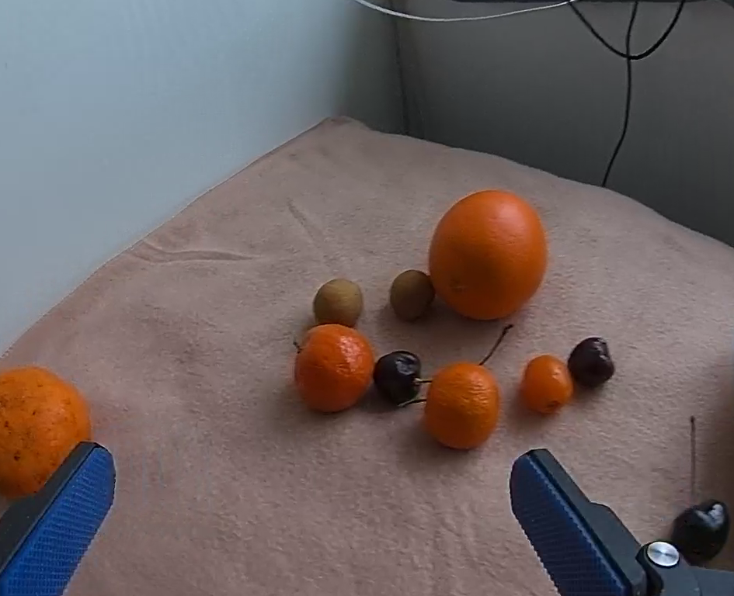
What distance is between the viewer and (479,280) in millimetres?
232

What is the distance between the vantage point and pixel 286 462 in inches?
8.15

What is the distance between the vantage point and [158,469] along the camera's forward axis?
0.206m

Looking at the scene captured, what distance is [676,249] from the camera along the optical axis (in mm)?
284

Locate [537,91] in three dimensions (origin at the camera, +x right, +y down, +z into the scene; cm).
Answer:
(18.3, -21.5, 44.7)

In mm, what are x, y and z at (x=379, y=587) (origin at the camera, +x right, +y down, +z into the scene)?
(8, 112, 162)

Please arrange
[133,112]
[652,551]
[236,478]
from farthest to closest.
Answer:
[133,112] > [236,478] > [652,551]

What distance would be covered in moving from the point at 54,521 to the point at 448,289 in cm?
20.6

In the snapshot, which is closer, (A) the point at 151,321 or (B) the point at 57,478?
(B) the point at 57,478

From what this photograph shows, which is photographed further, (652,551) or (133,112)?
(133,112)

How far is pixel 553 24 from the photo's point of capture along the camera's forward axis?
388 mm

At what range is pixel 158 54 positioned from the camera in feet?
0.946

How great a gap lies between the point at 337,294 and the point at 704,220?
16.06 inches

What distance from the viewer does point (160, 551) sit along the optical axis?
17.5 centimetres

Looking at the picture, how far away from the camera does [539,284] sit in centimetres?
24.8

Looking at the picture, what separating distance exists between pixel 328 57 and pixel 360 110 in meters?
0.085

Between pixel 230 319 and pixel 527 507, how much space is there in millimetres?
218

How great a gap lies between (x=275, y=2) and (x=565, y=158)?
33.1 cm

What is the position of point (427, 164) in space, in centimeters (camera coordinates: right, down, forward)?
(5.1, -11.0, 38.3)

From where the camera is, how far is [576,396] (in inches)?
8.59

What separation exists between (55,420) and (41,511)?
14.9cm

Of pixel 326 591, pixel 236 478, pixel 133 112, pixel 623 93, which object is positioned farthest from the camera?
pixel 623 93

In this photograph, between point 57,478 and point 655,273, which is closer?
point 57,478
